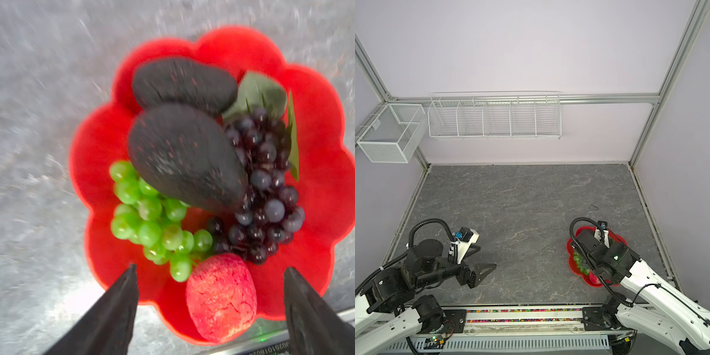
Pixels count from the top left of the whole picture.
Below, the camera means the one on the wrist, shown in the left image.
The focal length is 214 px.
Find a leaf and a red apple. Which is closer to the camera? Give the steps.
Leaf: pixel (294, 147), depth ≈ 18.2 cm
Red apple: pixel (221, 297), depth ≈ 14.9 cm
Comparison: 14.9 < 18.2
Closer to the camera: red apple
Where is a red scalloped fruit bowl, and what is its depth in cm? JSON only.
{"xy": [331, 172], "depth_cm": 20.6}
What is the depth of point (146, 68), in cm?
17.2
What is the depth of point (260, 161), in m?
0.181
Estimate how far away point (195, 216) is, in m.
0.219
